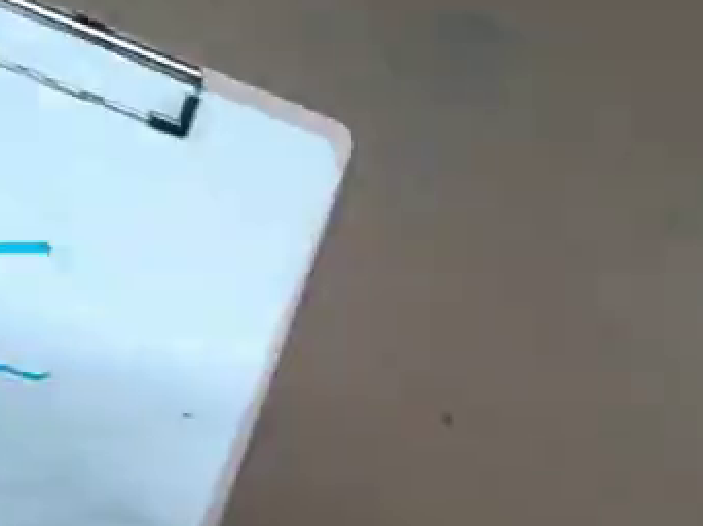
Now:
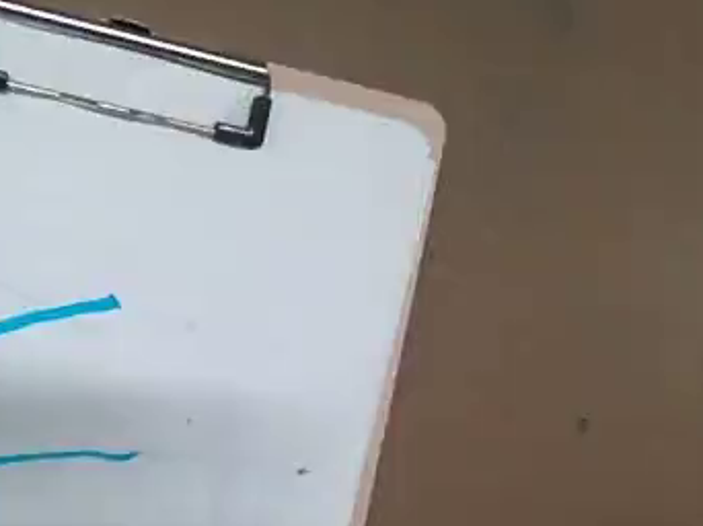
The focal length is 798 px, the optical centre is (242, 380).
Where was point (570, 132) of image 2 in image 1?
[466, 164]
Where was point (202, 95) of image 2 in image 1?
[142, 87]
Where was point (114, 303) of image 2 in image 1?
[45, 248]
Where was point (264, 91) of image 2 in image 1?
[195, 91]
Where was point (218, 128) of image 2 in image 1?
[153, 116]
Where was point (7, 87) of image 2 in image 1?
out of view
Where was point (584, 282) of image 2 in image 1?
[463, 295]
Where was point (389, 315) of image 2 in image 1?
[282, 295]
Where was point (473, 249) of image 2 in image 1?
[365, 251]
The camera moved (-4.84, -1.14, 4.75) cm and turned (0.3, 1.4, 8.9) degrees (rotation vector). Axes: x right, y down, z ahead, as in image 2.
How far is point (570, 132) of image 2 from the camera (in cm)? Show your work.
Match in image 1: (466, 164)
Lens distortion: small
With the camera's turn undone = (466, 164) rotated by (-0.3, -1.4, -8.9) degrees = (409, 139)
Shift in x = 409 - 570 = -161 px
Pixels from centre = 409 - 242 = 167 px
Depth = (focal length * move right - pixels from centre * move ahead) / shift = (798 * (-4.84) - 167 * 4.75) / (-161) = (-3862.32 - 793.25) / (-161) = -4655.57 / (-161) = 28.9 cm
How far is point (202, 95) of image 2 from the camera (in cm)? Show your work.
Match in image 1: (142, 87)
Lens distortion: small
With the camera's turn undone = (142, 87) rotated by (-0.3, -1.4, -8.9) degrees = (78, 111)
Shift in x = 78 - 202 = -124 px
Pixels from centre = 78 - 242 = -164 px
Depth = (focal length * move right - pixels from centre * move ahead) / shift = (798 * (-4.84) - (-164) * 4.75) / (-124) = (-3862.32 - (-779)) / (-124) = -3083.32 / (-124) = 24.9 cm
